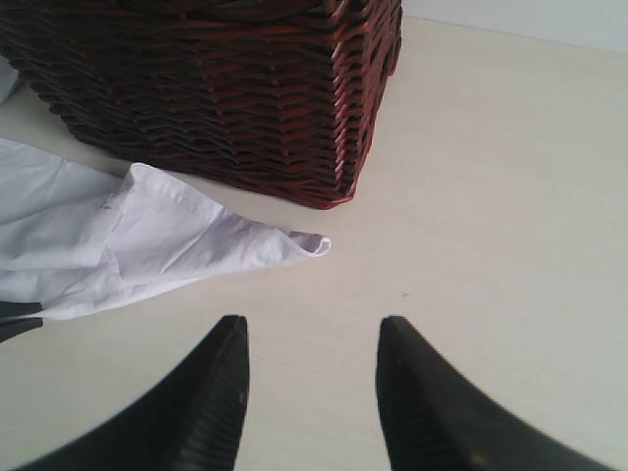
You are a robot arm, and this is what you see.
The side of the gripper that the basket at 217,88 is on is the left.
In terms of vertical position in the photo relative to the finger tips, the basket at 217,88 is further up.
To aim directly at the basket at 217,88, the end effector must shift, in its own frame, up.
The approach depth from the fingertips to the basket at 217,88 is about 22 centimeters.
